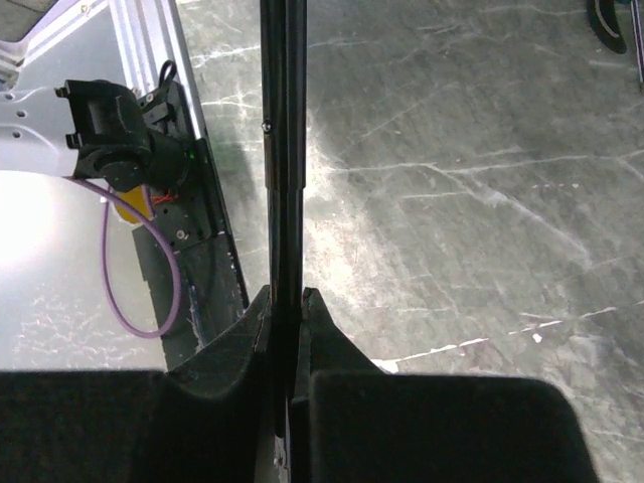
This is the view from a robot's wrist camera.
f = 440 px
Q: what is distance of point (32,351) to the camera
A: about 586 mm
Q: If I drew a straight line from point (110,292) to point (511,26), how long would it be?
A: about 521 mm
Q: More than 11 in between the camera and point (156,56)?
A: yes
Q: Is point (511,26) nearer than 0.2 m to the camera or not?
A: no
